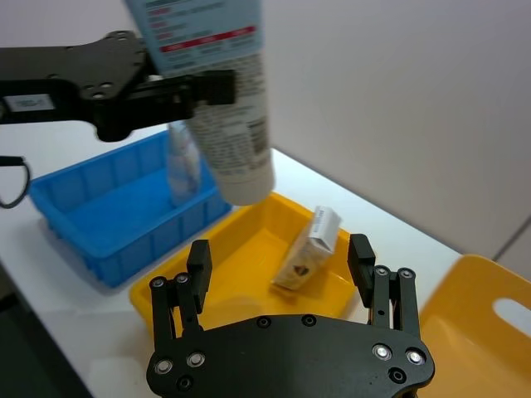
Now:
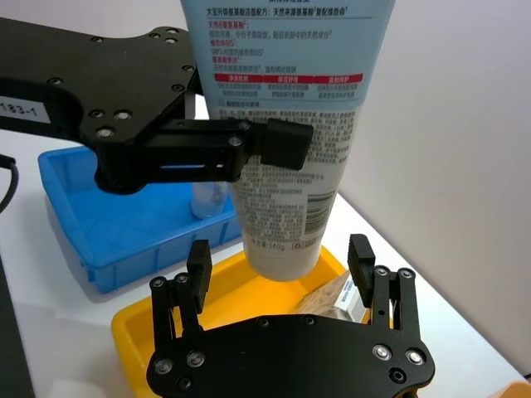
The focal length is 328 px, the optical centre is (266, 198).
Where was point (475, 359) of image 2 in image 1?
[441, 264]
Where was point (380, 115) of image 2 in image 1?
[314, 85]
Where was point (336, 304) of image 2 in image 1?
[311, 236]
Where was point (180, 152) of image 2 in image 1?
[160, 102]
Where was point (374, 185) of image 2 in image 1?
[326, 146]
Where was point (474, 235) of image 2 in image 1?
[415, 163]
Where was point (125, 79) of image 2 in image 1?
[110, 66]
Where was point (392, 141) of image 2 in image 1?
[329, 104]
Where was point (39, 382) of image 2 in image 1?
[80, 366]
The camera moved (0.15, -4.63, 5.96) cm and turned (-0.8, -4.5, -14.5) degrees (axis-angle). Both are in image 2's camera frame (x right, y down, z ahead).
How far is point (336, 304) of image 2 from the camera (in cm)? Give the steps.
Same point in image 1: (311, 236)
Lens distortion: small
Corrected for the turn = (311, 236) rotated by (0.8, 4.5, 14.5) degrees = (327, 245)
Shift in y = 245 - 304 = -59 px
Pixels from centre = 245 - 198 = 47 px
Depth = (focal length × move down - pixels from centre × move ahead) / shift = (328 × (-4.63) - 47 × 5.96) / (-59) = (-1518.64 - 280.12) / (-59) = -1798.76 / (-59) = 30.5 cm
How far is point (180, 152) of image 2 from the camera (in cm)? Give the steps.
Same point in image 1: (160, 102)
Lens distortion: small
Corrected for the turn = (160, 102) rotated by (0.8, 4.5, 14.5) degrees = (214, 79)
Shift in y = 79 - 152 = -73 px
Pixels from centre = 79 - 198 = -119 px
Depth = (focal length × move down - pixels from centre × move ahead) / shift = (328 × (-4.63) - (-119) × 5.96) / (-73) = (-1518.64 - (-709.24)) / (-73) = -809.4 / (-73) = 11.1 cm
